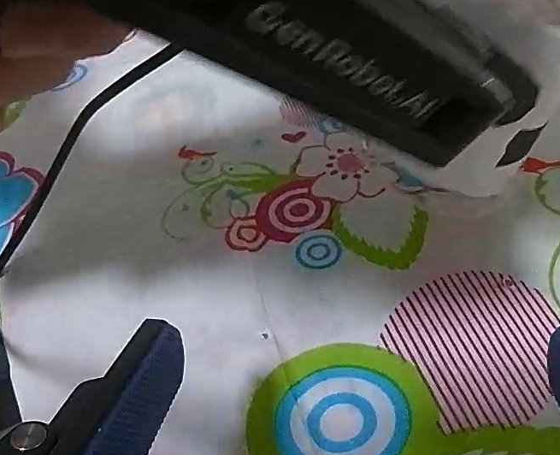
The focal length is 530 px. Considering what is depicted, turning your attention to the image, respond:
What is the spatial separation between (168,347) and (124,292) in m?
0.082

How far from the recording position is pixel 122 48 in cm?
30.1

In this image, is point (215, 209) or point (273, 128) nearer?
point (215, 209)

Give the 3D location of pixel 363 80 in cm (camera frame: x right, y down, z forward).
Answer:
(1.2, -2.1, 7.3)

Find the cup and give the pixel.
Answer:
(556, 56)

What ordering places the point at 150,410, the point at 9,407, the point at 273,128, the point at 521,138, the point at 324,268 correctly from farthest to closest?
the point at 9,407
the point at 273,128
the point at 324,268
the point at 521,138
the point at 150,410

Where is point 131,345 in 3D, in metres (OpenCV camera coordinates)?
(-0.032, 0.025, 0.108)

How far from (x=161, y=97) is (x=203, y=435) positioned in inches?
6.85

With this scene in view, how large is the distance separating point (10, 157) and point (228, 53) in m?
0.228

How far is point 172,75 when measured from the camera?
27.3 cm

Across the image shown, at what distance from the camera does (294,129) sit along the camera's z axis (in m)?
0.232

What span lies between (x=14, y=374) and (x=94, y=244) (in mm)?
62

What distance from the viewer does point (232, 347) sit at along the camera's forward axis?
0.170 m

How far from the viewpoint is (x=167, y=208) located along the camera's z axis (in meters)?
0.213

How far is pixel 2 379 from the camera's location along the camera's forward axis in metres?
0.540

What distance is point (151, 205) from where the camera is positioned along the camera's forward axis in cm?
21.5

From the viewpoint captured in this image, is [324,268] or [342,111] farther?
[324,268]

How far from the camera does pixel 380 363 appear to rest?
6.25 inches
